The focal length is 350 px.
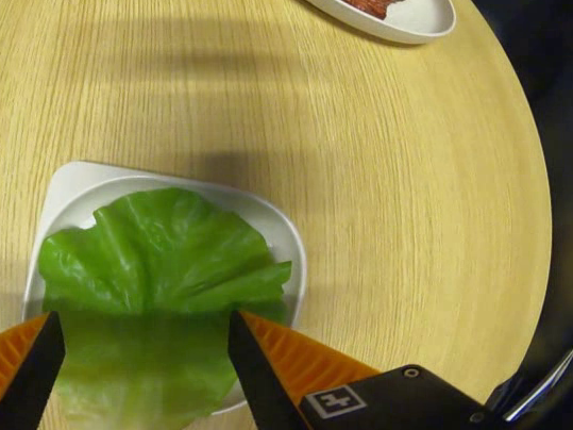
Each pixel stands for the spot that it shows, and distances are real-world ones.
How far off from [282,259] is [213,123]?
9.5 centimetres

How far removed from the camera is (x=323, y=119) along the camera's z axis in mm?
214

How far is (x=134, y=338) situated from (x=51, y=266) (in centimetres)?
5.8

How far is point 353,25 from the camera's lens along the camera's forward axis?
0.224 m

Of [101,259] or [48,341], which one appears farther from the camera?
[101,259]

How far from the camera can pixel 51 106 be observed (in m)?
0.160

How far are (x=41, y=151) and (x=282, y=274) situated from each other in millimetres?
153

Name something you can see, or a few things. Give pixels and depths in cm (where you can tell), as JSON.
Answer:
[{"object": "leafy greens", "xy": [153, 283], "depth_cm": 15.3}, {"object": "round wooden table", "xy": [148, 93], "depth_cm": 18.0}, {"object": "white oval plate", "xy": [419, 12]}, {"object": "white tray", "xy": [84, 193], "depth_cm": 15.0}]

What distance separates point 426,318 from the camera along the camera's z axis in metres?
0.226

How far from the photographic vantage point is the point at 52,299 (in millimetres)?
140

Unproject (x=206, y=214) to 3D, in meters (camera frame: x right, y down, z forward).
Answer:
(-0.039, 0.000, 0.167)

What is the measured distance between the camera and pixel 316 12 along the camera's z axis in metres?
0.229

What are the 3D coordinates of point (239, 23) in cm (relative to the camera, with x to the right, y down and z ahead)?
(-2.1, -14.8, 20.6)

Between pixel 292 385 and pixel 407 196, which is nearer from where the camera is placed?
pixel 292 385

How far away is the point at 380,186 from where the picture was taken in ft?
0.726

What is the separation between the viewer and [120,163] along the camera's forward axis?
6.72 inches

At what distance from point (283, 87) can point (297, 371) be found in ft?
0.590

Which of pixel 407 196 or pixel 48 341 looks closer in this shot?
pixel 48 341
